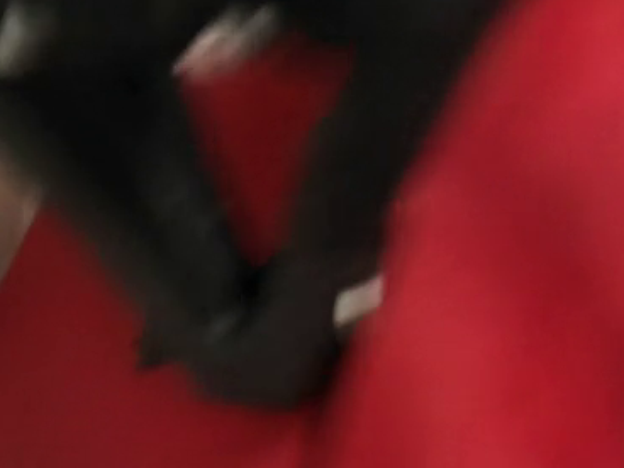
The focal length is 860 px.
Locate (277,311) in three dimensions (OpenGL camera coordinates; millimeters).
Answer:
(-4, -10, -108)

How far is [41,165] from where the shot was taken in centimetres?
9.4

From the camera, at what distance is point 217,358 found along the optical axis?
0.116 meters

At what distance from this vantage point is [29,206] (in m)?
0.273

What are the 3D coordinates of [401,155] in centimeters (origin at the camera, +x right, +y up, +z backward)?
(0.8, 0.7, -8.1)

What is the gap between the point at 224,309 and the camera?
115mm

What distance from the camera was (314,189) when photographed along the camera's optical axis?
0.089 m

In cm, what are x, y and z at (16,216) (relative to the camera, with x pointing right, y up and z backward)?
(-9.4, 0.5, -26.8)

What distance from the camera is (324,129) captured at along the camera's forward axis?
8.0 centimetres

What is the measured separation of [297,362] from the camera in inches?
4.44

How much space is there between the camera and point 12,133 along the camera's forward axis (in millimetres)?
90

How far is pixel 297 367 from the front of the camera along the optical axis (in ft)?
0.372
